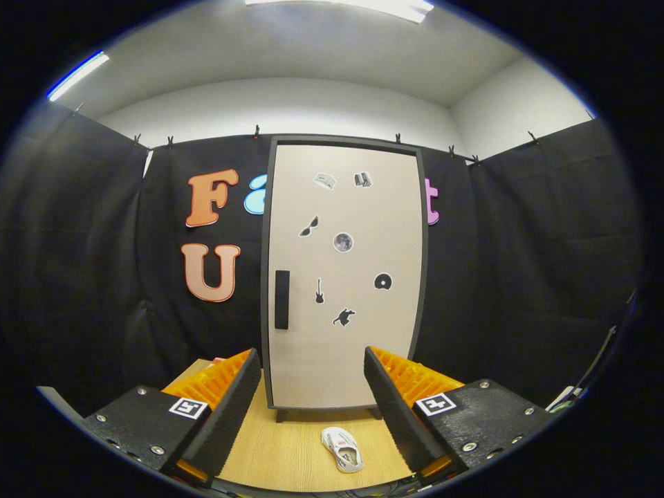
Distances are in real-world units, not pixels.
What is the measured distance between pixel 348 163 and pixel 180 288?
100.0 centimetres

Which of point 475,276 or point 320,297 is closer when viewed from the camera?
point 320,297

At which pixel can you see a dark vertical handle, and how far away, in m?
(282, 300), 0.452 m

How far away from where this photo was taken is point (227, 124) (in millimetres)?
1127

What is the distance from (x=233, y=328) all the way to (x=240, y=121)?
139.6 centimetres

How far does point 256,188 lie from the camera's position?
1017 mm

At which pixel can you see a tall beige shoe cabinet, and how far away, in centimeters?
(343,276), 48.0 centimeters

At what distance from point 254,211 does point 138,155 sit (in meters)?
0.913

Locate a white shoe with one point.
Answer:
[343, 449]

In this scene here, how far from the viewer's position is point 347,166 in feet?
1.632

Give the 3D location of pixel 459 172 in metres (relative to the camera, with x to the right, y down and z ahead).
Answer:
(0.810, -0.550, 1.184)

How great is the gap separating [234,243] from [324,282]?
66.1 centimetres

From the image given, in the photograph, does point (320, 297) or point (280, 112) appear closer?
point (320, 297)

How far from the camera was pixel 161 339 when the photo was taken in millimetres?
844

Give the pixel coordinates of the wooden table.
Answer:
[281, 449]

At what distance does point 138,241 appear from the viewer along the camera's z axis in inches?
34.46

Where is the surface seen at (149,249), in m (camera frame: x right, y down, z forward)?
(-0.942, -0.010, 0.897)

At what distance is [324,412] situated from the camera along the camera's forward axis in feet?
1.823

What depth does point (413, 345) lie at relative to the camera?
48.8 cm

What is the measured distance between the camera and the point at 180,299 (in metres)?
0.917

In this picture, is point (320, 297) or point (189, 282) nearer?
point (320, 297)
